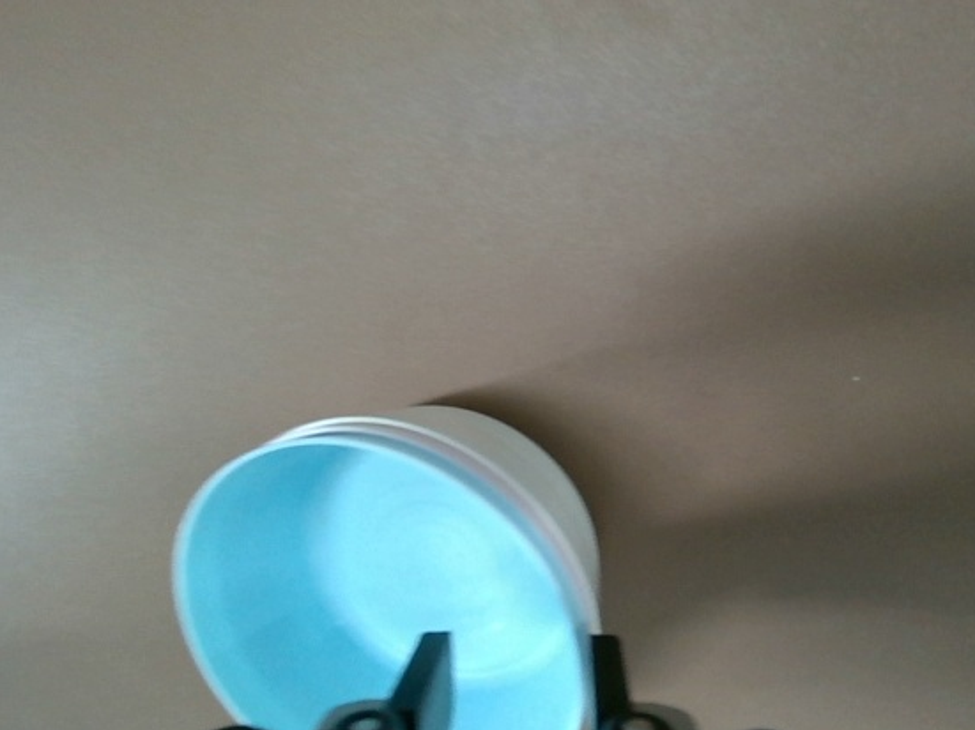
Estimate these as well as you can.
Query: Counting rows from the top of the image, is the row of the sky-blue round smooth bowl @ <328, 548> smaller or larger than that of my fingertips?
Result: smaller
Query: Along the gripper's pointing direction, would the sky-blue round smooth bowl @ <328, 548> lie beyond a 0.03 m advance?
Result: yes
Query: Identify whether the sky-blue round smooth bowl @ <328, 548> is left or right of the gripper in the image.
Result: left
